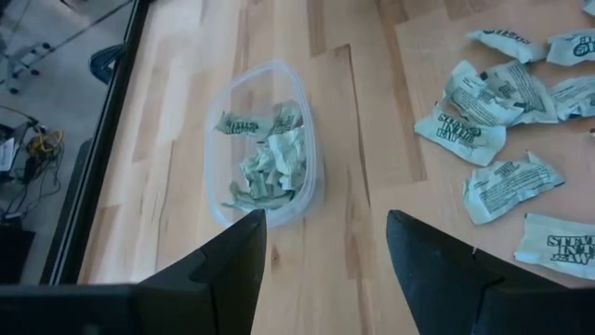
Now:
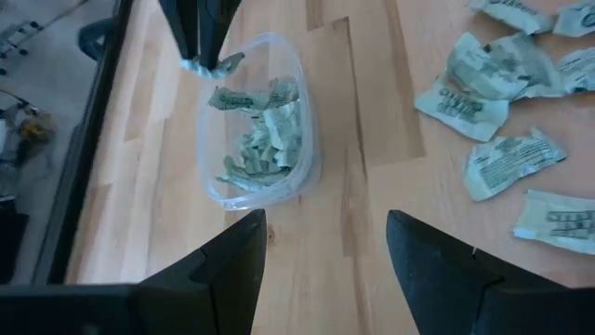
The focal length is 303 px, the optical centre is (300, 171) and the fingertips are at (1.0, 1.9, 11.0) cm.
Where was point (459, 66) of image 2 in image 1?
[457, 93]
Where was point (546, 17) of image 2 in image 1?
[538, 46]
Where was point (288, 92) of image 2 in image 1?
[292, 117]
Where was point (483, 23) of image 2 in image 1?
[479, 51]
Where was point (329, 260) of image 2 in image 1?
[334, 282]
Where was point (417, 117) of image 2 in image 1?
[418, 142]
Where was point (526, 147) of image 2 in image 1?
[524, 172]
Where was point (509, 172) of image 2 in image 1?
[508, 196]
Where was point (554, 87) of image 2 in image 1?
[549, 114]
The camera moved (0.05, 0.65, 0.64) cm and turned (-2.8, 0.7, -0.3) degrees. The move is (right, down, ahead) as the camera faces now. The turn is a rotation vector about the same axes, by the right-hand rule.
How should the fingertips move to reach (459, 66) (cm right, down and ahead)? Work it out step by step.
Same point in image 1: (457, 93)
Lens distortion: small, but the point shifts too little to triangulate reliably
Depth by eye: about 21.2 cm
Right of the camera: about 11.3 cm
Down from the camera: about -7.4 cm
From the fingertips = (right, down, depth) - fingertips = (11.3, -7.4, 21.2) - (1.0, 1.9, 11.0) = (10.3, -9.3, 10.2) cm
Between the fingers? no
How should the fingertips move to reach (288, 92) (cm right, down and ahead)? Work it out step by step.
Same point in image 1: (292, 117)
Lens distortion: small, but the point shifts too little to triangulate reliably
Depth by eye: about 23.8 cm
Right of the camera = (x - centre x) * depth / focal length = (288 - 300) * 23.8 / 303 = -0.9 cm
Down from the camera = (y - centre y) * depth / focal length = (92 - 171) * 23.8 / 303 = -6.2 cm
From the fingertips = (right, down, depth) - fingertips = (-0.9, -6.2, 23.8) - (1.0, 1.9, 11.0) = (-1.9, -8.1, 12.8) cm
Between the fingers? no
